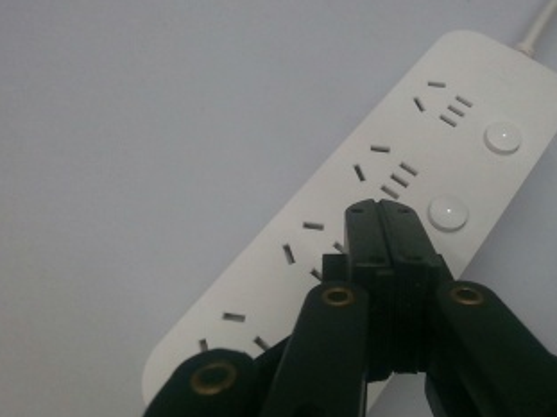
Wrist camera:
Which direction, as seen by the camera, would carry the switch button at <448, 212> away from the power strip rather than toward it: right or left?
Answer:
right
Which direction, right or left as seen by the camera, moves the switch button at <448, 212> horizontally farther from the power strip?
Answer:
right
